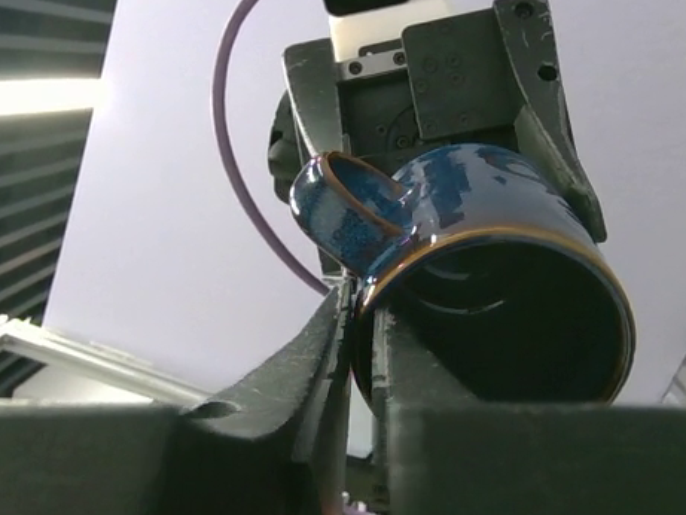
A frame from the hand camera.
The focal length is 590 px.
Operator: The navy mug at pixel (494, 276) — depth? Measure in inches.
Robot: Approximately 6.4 inches
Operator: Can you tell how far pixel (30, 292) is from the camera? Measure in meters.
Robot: Approximately 3.948 meters
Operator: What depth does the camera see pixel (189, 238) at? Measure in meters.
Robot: Approximately 0.817 meters
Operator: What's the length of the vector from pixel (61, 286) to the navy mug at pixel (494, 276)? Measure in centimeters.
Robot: Approximately 83.7 centimeters
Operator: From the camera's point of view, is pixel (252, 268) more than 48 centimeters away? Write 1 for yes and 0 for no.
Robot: 1
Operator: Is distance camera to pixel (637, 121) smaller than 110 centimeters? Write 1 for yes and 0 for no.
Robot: 1
